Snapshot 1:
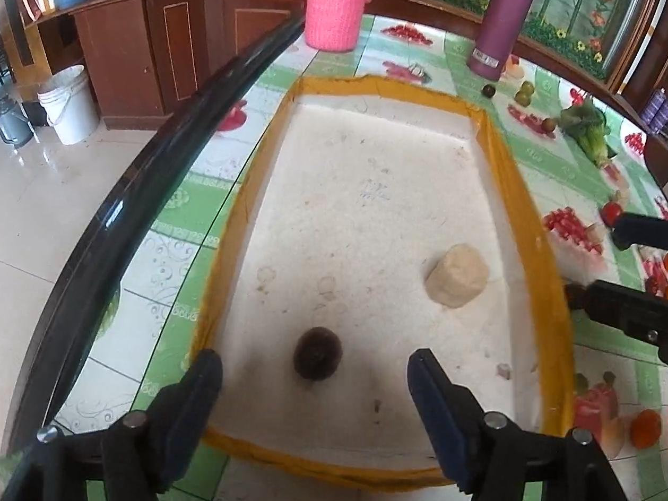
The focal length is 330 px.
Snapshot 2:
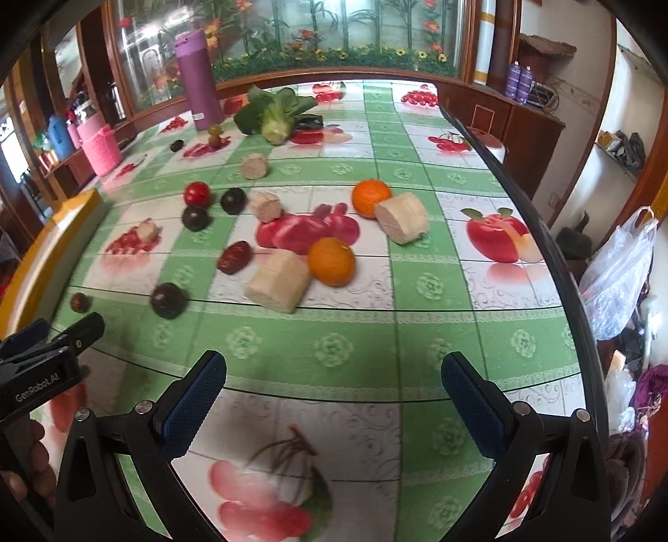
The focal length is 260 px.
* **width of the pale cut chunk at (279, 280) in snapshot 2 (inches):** 1.3
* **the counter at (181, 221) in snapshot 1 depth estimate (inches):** 8.2
